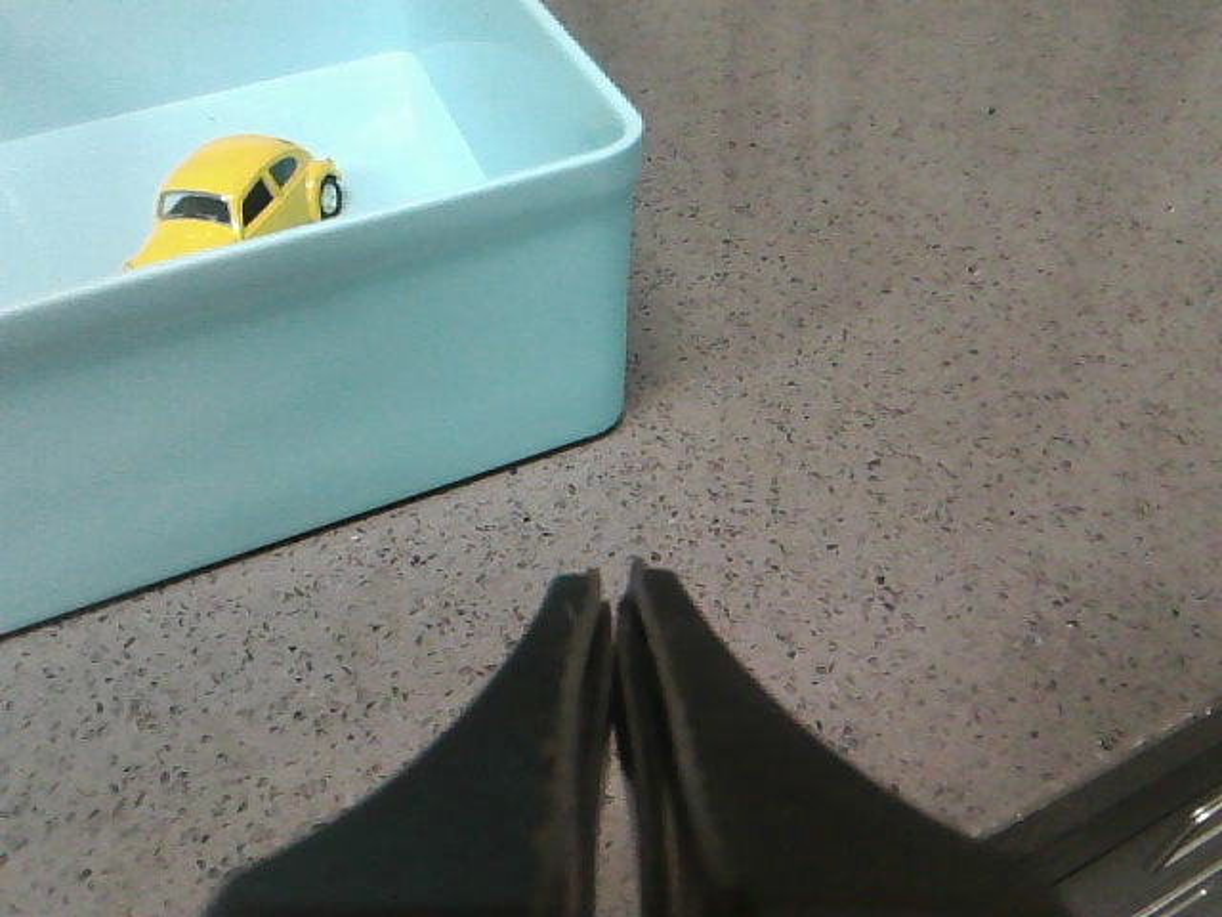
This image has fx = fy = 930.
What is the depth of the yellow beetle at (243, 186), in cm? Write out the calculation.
True size ≈ 7.0 cm
Endpoints: (155, 210), (334, 162)
Apparent size = √((334 - 155)² + (210 - 162)²) = 185 px
Distance from the camera = focal length · true size / apparent size = 930 · 7.0 / 185 = 35.2 cm
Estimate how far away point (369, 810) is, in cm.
6.7
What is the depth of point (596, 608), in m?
0.112
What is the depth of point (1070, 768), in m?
0.216
